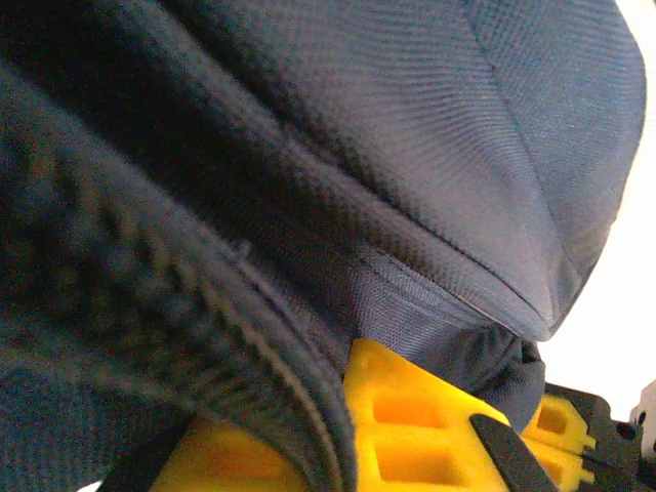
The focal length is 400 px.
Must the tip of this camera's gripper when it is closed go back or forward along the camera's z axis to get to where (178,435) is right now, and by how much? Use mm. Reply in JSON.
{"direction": "back", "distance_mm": 37}

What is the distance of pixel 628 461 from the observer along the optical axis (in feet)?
0.451

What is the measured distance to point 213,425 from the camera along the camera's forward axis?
59 millimetres

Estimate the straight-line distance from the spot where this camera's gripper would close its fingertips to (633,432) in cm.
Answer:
12.9

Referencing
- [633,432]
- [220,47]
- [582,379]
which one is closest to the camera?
[220,47]

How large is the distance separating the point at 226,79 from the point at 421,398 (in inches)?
2.33

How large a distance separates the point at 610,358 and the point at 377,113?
664 millimetres

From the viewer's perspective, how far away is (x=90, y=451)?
63 millimetres

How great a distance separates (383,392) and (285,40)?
5.8 cm

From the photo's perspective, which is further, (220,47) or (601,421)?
(601,421)

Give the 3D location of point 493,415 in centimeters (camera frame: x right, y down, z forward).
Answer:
(2.7, 2.7, 6.4)

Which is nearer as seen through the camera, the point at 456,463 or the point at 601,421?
the point at 456,463

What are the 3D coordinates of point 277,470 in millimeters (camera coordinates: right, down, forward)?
(-6, 30, 52)

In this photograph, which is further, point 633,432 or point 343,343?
point 633,432

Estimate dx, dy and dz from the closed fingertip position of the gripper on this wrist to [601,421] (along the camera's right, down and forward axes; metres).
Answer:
(0.103, 0.037, 0.054)

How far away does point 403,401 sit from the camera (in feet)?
0.231

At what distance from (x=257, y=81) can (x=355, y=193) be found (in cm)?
2.2

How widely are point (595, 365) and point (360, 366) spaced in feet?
2.104

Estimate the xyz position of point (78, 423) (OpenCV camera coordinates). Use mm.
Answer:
(-38, 27, 60)

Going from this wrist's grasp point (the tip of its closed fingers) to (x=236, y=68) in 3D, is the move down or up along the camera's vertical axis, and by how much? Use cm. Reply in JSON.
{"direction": "up", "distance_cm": 5.2}

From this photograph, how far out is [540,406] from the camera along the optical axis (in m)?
0.159

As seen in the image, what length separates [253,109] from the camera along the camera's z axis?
5.2 cm

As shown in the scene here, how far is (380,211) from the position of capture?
0.066m

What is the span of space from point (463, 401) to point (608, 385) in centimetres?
65.5

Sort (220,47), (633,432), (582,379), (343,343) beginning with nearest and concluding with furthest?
(220,47) < (343,343) < (633,432) < (582,379)

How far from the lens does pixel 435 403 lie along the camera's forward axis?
6.7 centimetres

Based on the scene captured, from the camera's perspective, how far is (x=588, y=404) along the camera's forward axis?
155 millimetres
